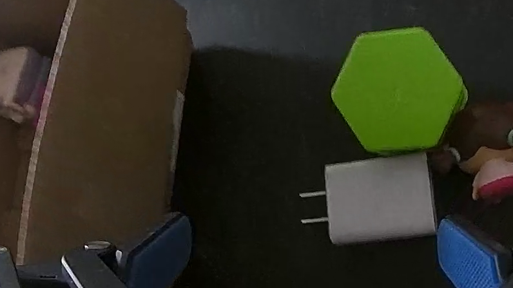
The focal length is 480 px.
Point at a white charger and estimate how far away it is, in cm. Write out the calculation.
Position in the image: (376, 199)
Opposite edges: (361, 160), (371, 240)
Apparent size = √((371 - 361)² + (240 - 160)²) = 81 px
Real size ≈ 3.5 cm
Distance = focal length × real size / apparent size = 480 × 3.5 / 81 = 20.7 cm
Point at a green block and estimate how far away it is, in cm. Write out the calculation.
Position in the image: (397, 91)
Opposite edges: (361, 35), (434, 146)
Apparent size = √((434 - 361)² + (146 - 35)²) = 133 px
Real size ≈ 5.1 cm
Distance = focal length × real size / apparent size = 480 × 5.1 / 133 = 18.4 cm
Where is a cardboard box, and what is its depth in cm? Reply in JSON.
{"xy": [97, 167], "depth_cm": 18.4}
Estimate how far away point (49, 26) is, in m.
0.26
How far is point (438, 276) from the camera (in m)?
0.20
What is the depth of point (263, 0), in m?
0.28
